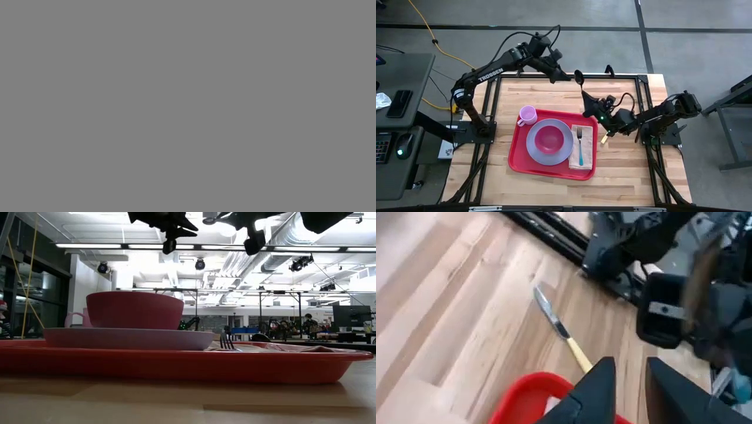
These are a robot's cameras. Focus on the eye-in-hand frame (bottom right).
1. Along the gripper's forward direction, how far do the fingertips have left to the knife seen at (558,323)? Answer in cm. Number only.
39.3
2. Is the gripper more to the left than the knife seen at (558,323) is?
No
